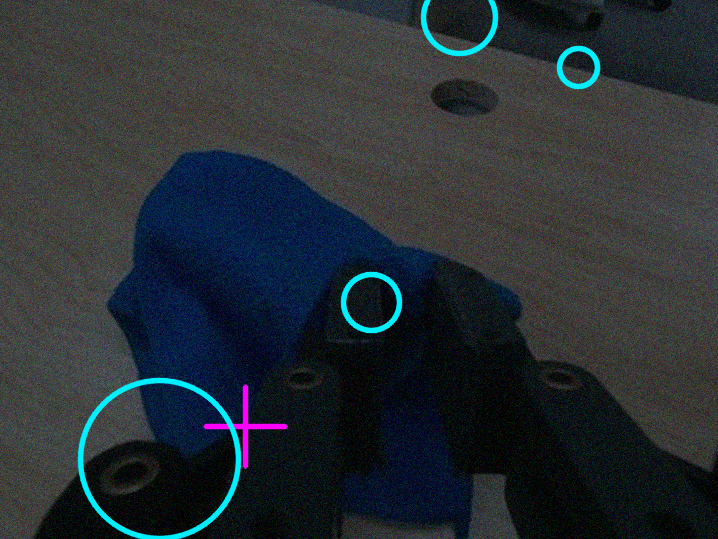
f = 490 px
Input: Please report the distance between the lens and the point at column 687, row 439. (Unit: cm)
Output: It's roughly 19.9 centimeters from the lens.
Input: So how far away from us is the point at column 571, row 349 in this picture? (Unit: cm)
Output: Somewhere near 22.6 centimeters.
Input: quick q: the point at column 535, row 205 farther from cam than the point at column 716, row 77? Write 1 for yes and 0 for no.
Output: 0
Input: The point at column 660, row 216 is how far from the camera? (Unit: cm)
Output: The point at column 660, row 216 sits about 28.1 centimeters away.
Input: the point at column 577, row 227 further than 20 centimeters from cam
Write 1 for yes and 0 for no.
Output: 1
